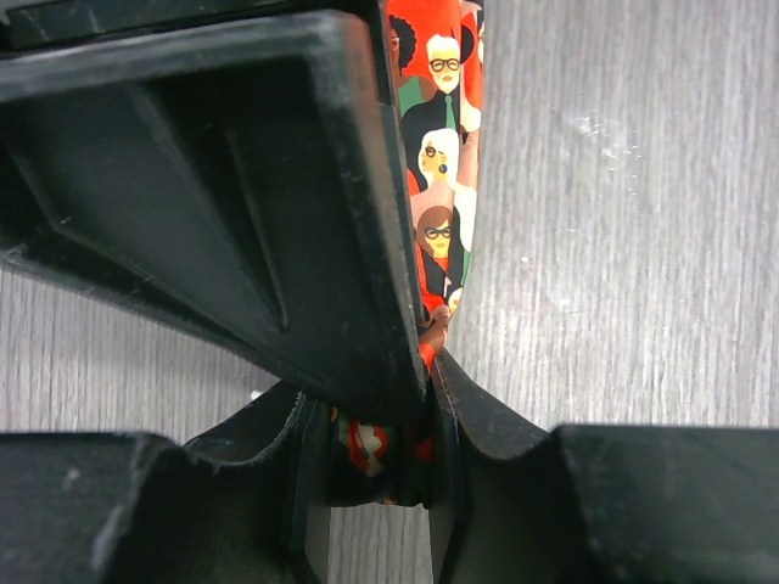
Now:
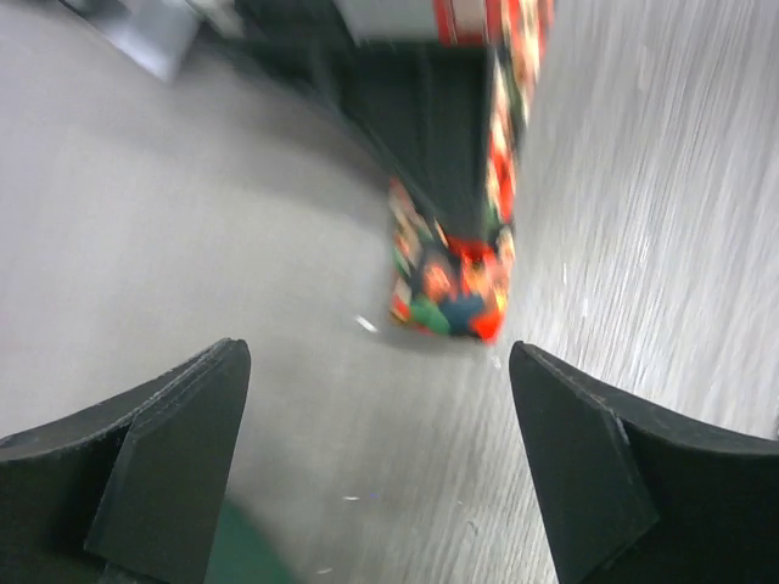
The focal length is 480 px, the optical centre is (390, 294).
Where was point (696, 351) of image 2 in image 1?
[735, 309]
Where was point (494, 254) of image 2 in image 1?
moved
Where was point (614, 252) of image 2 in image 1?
[588, 189]
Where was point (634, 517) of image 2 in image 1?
on the gripper
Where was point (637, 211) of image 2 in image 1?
[610, 116]
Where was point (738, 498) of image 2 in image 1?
on the gripper
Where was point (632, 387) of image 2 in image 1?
[653, 385]
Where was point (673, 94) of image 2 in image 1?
out of view
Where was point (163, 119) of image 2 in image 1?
out of view
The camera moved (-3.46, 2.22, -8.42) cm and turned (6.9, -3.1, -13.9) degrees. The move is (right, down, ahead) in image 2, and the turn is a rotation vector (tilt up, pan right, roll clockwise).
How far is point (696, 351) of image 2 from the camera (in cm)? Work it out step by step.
Same point in image 1: (735, 309)
Lens distortion: small
Corrected for the turn = (735, 309) rotated by (-6.9, 3.1, 13.9) degrees = (762, 460)
Parallax in y = 460 - 351 = 109 px
Pixels from centre = 460 - 294 = 166 px
Depth = (focal length * move down - pixels from centre * move ahead) / parallax = (480 * 2.22 - 166 * (-8.42)) / 109 = (1065.6 - (-1397.72)) / 109 = 2463.32 / 109 = 22.6 cm
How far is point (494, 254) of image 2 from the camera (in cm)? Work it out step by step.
Same point in image 1: it moved, so can't triangulate
Depth ≈ 21.7 cm
